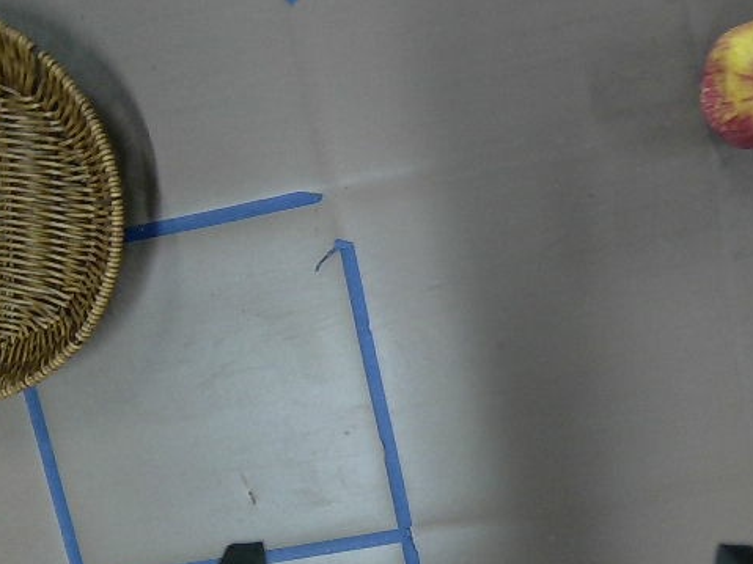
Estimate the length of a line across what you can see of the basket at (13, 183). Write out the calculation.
Real span: about 21.6 cm
Edge pixels: (14, 32), (14, 391)
Apparent span = 391 - 32 = 359 px
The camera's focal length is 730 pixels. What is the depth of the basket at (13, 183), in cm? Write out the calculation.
Depth = focal length * real span / apparent span = 730 * 21.6 / 359 = 43.9 cm
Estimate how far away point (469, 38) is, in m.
0.447
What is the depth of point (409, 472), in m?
0.485
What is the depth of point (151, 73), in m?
0.461
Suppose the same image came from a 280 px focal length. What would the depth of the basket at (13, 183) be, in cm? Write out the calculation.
Depth = focal length * real span / apparent span = 280 * 21.6 / 359 = 16.8 cm
